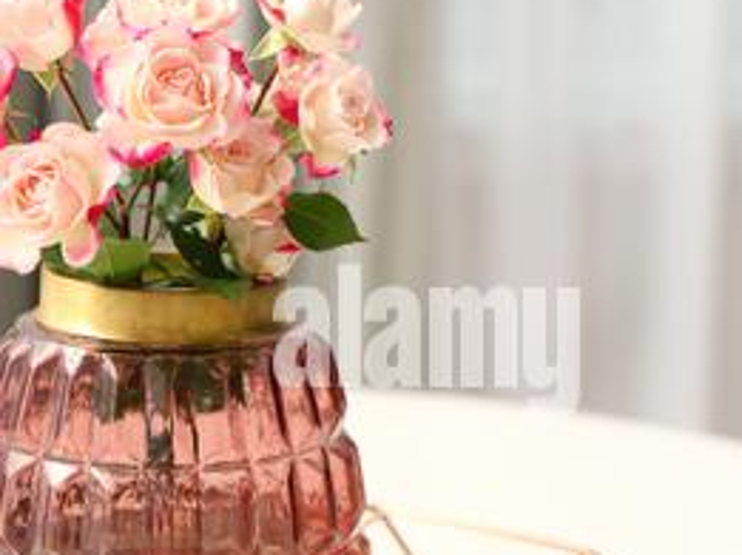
- viewer distance to the pink rose seen at (x=160, y=9) (cm): 113.0
- depth at the gold vase rim (cm): 113.7
- camera-to-green leaf seen at (x=106, y=263) distance (cm): 113.3
- Euclidean distance the surface at (x=240, y=106) to the gold vase rim seen at (x=157, y=314) (cm): 8.1
